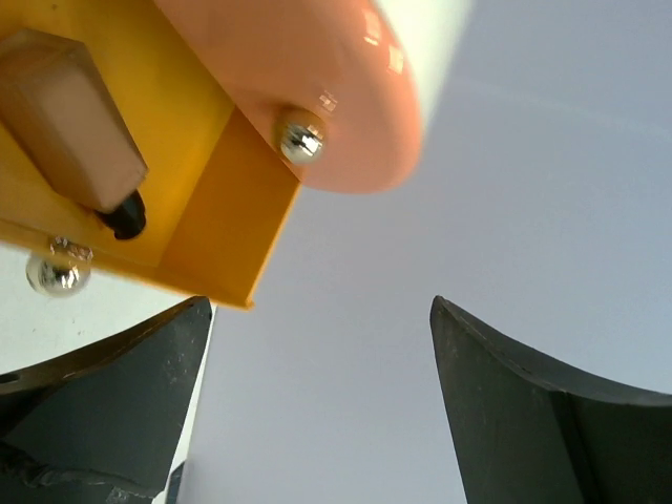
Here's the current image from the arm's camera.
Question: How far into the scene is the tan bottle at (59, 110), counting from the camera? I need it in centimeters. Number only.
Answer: 15.6

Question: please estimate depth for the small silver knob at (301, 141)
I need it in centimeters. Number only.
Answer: 16.3

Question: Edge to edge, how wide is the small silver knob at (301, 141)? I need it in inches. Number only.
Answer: 0.7

